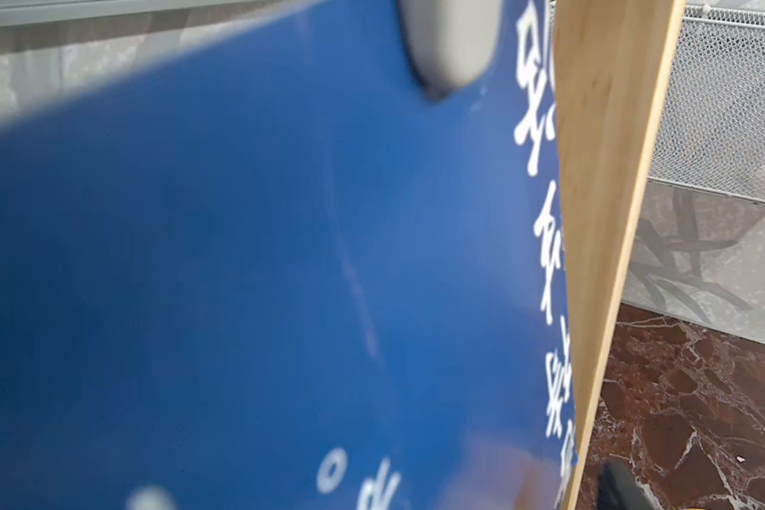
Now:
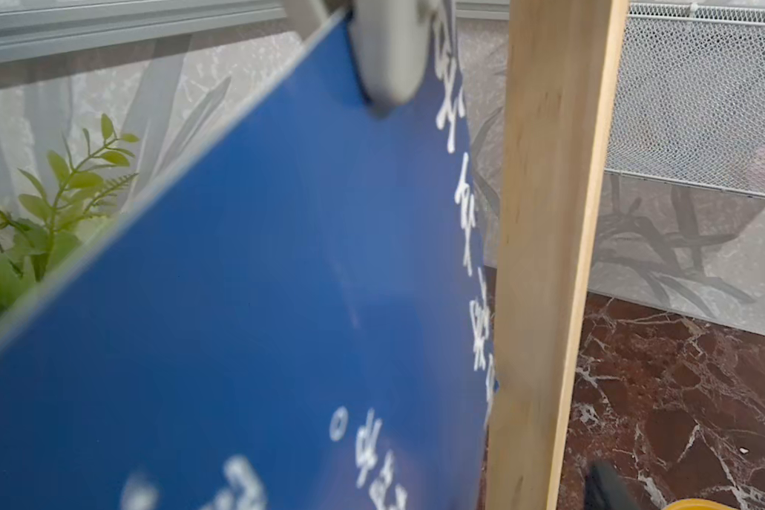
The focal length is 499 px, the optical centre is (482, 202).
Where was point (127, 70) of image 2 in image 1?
[121, 43]
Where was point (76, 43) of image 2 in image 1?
[69, 12]
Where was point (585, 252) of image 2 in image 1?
moved
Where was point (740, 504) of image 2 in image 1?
out of view
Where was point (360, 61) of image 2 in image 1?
moved
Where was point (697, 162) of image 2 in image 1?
[702, 167]
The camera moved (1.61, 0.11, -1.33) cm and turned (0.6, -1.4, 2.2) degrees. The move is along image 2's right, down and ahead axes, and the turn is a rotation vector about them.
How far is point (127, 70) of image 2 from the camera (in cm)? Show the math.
Match in image 1: (121, 43)
Lens distortion: small, but non-square pixels can throw off triangulation
Depth by eye: about 43.9 cm
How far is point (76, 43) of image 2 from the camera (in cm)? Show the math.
Match in image 1: (69, 12)
Lens distortion: small, but non-square pixels can throw off triangulation
Depth by eye: about 37.4 cm
